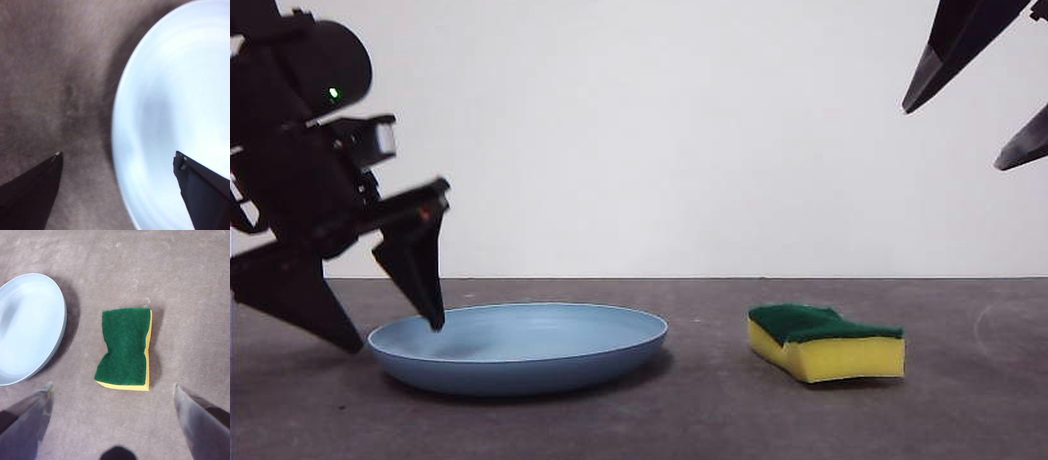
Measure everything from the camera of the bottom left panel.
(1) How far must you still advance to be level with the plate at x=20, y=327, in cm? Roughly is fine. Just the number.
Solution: 27
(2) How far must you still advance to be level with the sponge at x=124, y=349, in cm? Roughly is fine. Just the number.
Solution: 14
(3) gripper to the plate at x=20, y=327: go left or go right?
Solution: left
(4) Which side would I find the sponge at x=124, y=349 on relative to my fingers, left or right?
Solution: right
